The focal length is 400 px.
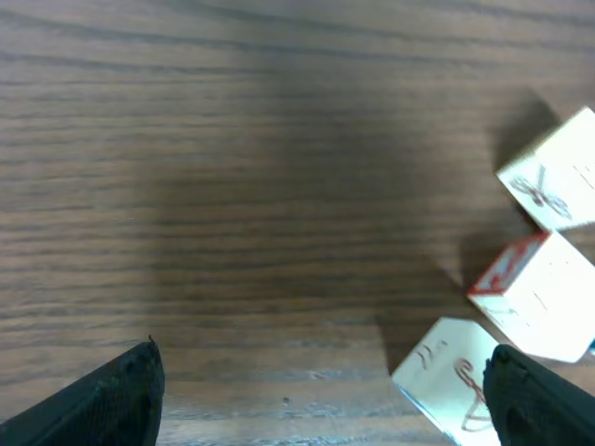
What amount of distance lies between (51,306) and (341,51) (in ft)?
0.494

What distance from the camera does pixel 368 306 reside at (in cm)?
15.2

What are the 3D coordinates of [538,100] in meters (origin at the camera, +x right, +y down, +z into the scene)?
(0.108, -0.055, 0.172)

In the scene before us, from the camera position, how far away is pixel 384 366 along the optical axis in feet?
0.484

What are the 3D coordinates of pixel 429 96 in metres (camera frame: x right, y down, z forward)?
(0.057, -0.055, 0.170)

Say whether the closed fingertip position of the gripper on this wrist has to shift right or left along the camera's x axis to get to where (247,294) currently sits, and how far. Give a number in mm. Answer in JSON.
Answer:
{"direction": "left", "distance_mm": 24}

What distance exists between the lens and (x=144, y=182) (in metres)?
0.158

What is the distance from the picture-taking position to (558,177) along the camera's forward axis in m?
0.134

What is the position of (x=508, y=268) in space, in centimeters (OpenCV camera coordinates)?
(7.5, 1.6, 13.8)

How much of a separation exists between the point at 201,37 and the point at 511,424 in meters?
0.172

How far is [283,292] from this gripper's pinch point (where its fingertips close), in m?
0.058

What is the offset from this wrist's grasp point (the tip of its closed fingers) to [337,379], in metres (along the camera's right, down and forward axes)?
(0.009, 0.024, 0.051)

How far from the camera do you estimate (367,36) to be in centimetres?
17.4

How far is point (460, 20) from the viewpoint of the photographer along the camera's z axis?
17.8cm

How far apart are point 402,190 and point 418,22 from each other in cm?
7.9

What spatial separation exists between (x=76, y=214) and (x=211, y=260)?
5.3cm

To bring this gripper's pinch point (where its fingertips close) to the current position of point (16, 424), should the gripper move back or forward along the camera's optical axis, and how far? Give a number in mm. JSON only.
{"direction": "back", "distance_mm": 34}

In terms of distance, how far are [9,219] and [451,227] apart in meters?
0.168

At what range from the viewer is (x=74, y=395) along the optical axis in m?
0.069

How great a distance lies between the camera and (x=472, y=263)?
15.6cm

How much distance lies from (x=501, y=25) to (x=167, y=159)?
0.160 metres

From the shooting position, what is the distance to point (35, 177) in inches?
6.18
